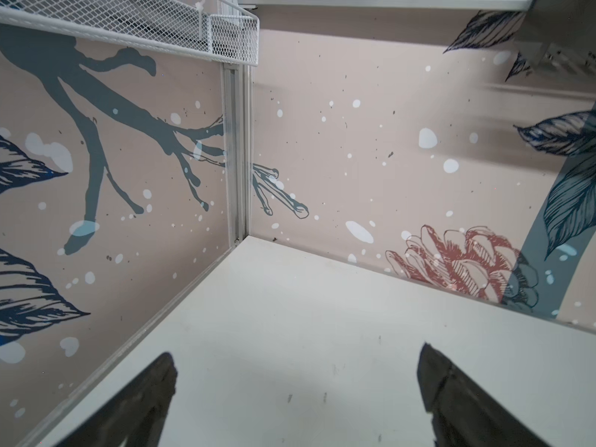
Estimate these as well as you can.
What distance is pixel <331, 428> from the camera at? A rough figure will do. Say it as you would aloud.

Twenty-six centimetres.

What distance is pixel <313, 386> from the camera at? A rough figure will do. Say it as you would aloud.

Thirty centimetres.

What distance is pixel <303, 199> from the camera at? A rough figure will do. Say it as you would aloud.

Fifty-four centimetres.

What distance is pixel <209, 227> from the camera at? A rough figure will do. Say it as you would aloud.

Fifty-one centimetres.

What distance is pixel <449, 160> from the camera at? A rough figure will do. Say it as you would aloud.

Forty-three centimetres.

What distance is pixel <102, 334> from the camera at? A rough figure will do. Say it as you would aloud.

Thirty-four centimetres.

